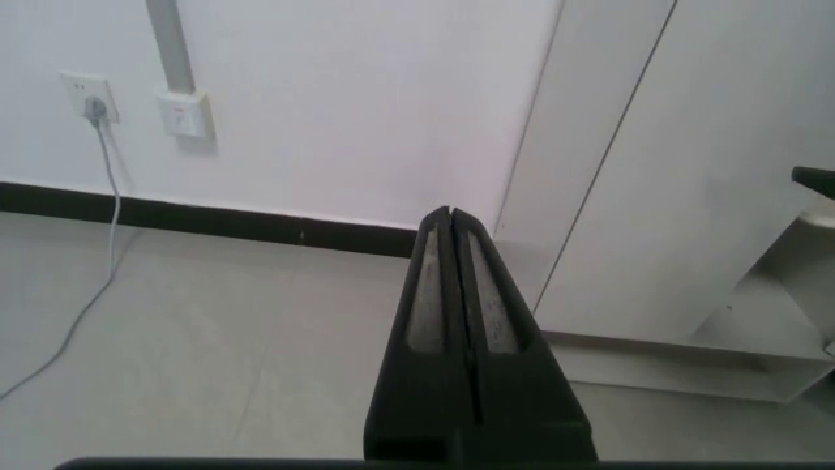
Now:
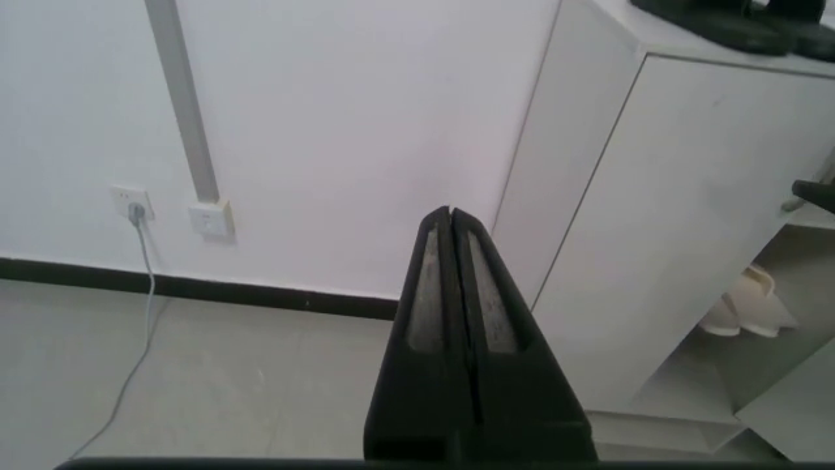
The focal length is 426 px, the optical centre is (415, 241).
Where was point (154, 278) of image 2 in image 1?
[120, 202]
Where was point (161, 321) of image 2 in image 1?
[127, 256]
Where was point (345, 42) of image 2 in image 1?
out of view
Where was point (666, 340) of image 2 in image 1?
[758, 228]
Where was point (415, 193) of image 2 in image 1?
[432, 80]
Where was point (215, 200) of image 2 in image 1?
[191, 91]
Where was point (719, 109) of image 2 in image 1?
out of view
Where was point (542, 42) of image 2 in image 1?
out of view
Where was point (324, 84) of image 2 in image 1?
out of view
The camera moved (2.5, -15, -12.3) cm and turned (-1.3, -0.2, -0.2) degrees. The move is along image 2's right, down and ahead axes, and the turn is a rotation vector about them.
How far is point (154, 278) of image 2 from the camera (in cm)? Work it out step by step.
In image 1: (120, 202)
Lens distortion: small
Without the rotation = (120, 202) rotated by (1.3, 0.2, 0.2) degrees = (122, 191)
Shift in y = 191 - 278 = -87 px
Pixels from centre = 191 - 241 = -50 px
Depth = (focal length · move down - pixels from centre · move ahead) / shift = (426 · (-15) - (-50) · (-12.3)) / (-87) = (-6390 - 615) / (-87) = -7005 / (-87) = 80.5 cm
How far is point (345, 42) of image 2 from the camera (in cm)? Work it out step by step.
In image 1: out of view, so can't triangulate
Depth by eye ≈ 54.4 cm
